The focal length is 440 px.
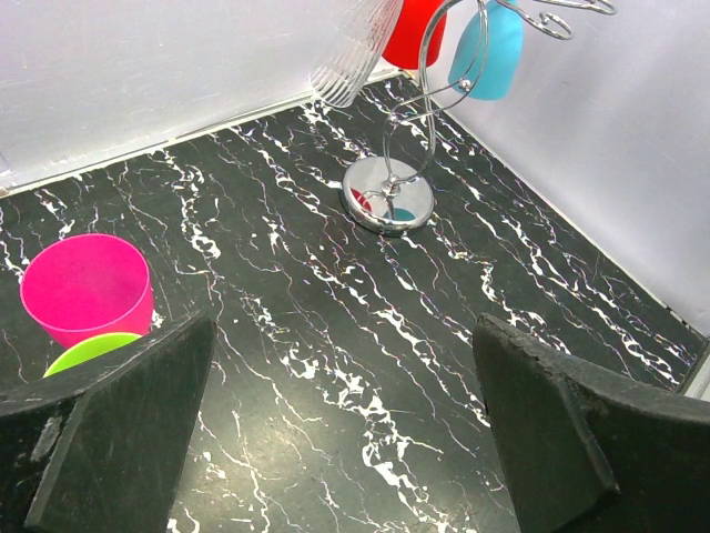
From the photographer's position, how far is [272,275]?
0.543m

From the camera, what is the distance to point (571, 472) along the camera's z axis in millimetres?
84

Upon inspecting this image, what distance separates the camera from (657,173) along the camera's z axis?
644mm

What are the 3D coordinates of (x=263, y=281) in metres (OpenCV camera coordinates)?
(-0.103, 0.015, 0.536)

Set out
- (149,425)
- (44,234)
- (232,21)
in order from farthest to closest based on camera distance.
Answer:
1. (232,21)
2. (44,234)
3. (149,425)

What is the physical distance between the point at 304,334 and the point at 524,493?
0.415m

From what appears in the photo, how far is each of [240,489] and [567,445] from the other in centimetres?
39.3

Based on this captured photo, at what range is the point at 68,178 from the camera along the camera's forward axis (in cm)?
55.1

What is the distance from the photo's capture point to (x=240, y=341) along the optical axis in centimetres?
48.7

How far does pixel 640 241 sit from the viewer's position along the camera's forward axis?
702mm

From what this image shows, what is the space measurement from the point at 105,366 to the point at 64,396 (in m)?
0.019

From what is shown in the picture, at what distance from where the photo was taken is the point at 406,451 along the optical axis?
0.463 metres

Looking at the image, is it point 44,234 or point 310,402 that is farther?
point 44,234

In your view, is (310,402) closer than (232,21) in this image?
Yes

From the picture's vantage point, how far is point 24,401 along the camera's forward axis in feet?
0.242

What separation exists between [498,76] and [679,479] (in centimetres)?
56.5

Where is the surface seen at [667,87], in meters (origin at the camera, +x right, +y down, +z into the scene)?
(0.441, -0.251, 0.592)
